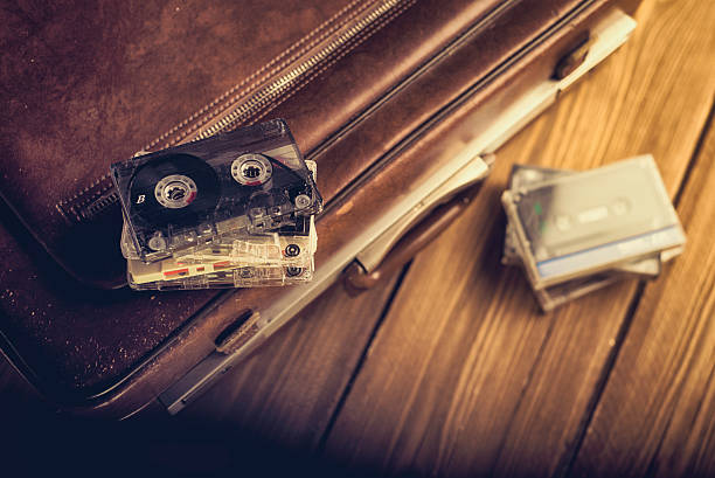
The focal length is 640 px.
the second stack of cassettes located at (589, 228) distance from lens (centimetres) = 43.3
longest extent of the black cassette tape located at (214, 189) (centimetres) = 9.4
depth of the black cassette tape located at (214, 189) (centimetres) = 32.7
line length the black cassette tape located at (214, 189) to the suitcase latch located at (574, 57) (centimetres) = 22.8
